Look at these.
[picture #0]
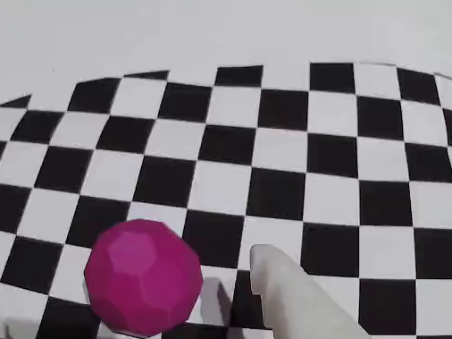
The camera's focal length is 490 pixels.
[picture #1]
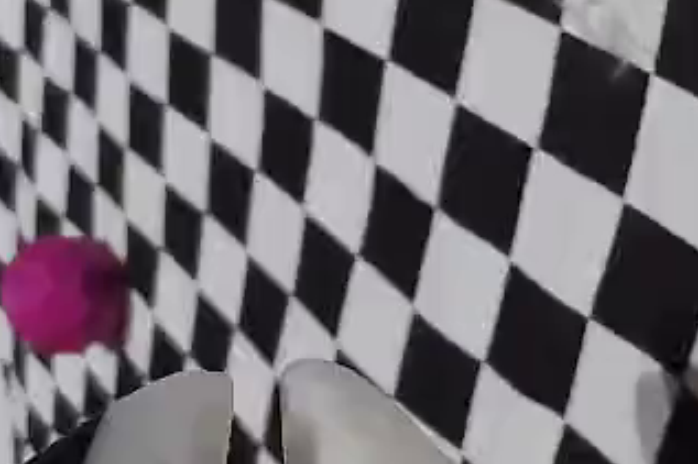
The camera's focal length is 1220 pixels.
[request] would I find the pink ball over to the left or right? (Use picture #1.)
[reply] Left.
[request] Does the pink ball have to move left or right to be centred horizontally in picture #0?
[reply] Right.
